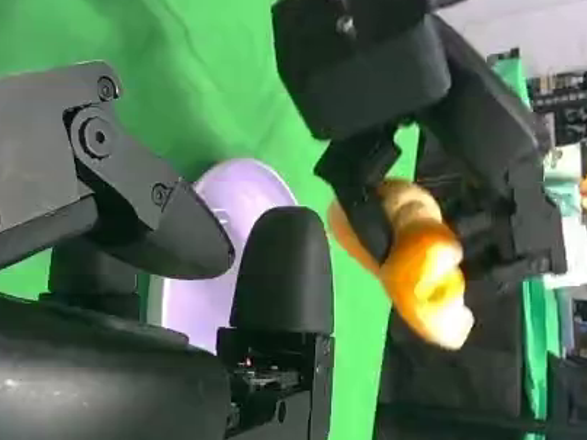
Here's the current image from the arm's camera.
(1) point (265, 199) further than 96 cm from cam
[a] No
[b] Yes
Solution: a
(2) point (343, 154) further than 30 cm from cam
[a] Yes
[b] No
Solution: b
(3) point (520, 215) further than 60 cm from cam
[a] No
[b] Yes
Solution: a
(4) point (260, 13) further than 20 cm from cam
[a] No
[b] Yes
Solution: b
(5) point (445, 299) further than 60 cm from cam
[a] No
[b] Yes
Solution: a
